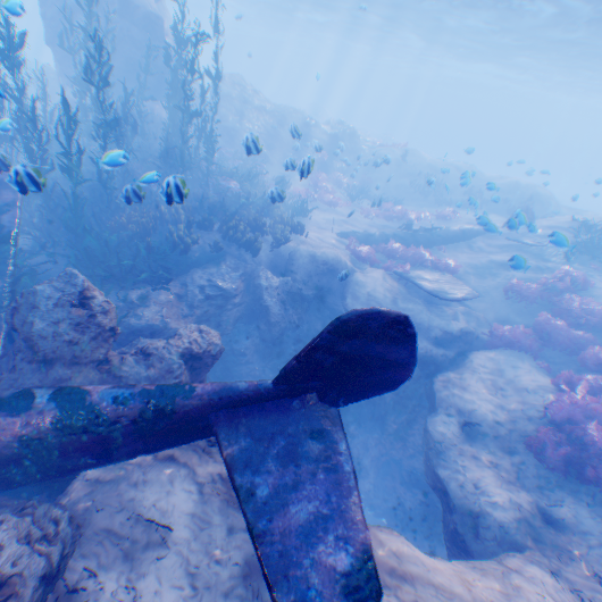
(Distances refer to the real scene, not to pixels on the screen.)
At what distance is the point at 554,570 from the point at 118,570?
6.98 meters

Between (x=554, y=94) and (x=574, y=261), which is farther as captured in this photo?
(x=554, y=94)

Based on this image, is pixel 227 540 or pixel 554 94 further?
pixel 554 94

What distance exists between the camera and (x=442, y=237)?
705 inches

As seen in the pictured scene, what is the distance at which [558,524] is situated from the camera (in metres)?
7.72

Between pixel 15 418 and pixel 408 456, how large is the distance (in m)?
11.8

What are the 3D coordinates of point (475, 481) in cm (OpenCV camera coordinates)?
(394, 406, 833)

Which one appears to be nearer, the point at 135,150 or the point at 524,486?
the point at 524,486

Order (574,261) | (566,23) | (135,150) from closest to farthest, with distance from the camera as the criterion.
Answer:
(574,261) → (135,150) → (566,23)

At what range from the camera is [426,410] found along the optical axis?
38.7 feet

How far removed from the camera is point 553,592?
18.6 feet

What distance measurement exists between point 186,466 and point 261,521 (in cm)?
194

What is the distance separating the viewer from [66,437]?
4.28 metres

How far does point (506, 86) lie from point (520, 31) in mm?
40228

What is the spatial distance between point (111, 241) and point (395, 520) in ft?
46.3

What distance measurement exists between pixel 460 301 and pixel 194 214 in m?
11.1

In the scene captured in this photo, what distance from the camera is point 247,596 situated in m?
4.17

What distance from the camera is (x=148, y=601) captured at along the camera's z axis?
4.09 m

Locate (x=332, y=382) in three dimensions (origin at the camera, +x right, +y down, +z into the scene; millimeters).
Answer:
(433, 1124, 5077)

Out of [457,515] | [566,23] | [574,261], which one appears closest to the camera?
[457,515]

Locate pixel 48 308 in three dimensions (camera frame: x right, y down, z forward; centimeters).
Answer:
(-392, 11, 562)

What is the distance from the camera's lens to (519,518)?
7567 millimetres

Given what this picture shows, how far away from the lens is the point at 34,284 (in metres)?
8.28
